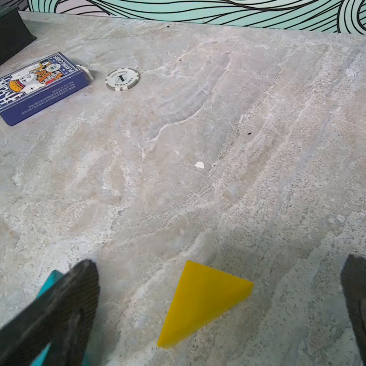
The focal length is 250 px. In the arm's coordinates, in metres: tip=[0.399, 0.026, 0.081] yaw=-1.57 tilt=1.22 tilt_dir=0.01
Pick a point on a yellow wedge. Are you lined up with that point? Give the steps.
Yellow wedge: at (201, 301)
Where the gripper would land if lowered vertically: (218, 330)
Offset right in the image ≈ -0.009 m
Offset up in the image ≈ 0.010 m
Image right, in the arm's axes = (cos(yaw), sin(yaw)) = (cos(-1.57), sin(-1.57)) = (0.001, -1.000)
Image up, in the arm's axes = (-sin(yaw), cos(yaw)) = (1.000, 0.001)
Move = offset right × image right + offset up × image up = -0.009 × (0.001, -1.000) + 0.010 × (1.000, 0.001) = (0.010, 0.009) m
Goal = tip + move = (0.399, 0.026) + (0.010, 0.009) = (0.409, 0.035) m
Length of the move = √(0.010² + 0.009²) = 0.013 m
Lined up (within 0.02 m)? 0.013 < 0.02, so yes
